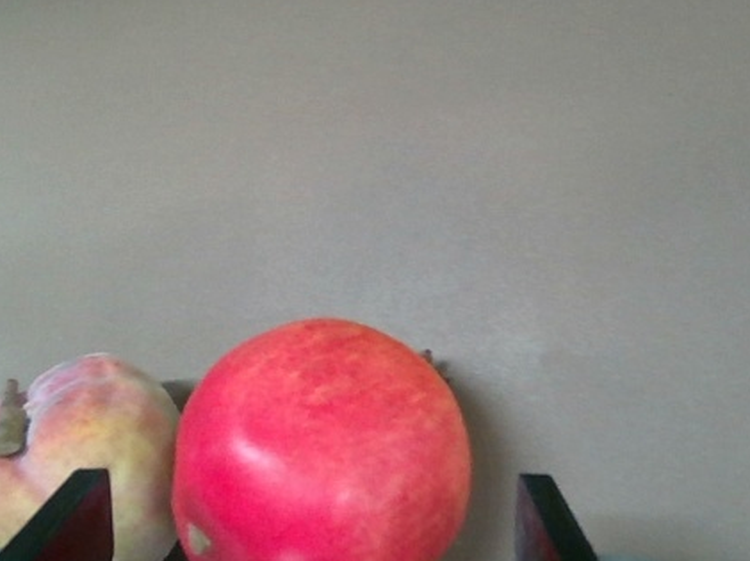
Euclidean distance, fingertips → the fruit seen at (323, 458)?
1.7cm
